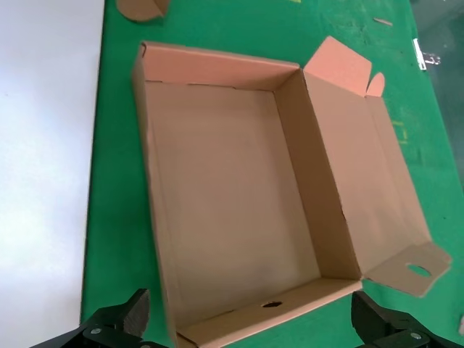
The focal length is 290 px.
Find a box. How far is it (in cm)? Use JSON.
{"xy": [284, 202], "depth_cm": 31.7}
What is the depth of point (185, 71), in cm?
27.8
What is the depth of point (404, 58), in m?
0.54
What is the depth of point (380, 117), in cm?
42.5
